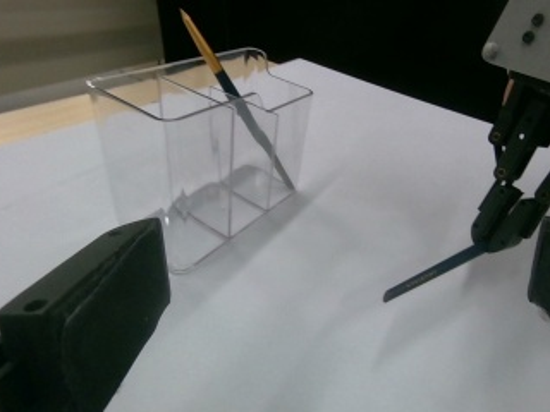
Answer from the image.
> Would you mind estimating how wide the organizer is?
around 13.0 cm
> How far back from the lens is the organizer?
around 18.8 cm
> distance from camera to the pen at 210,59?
around 23.7 cm
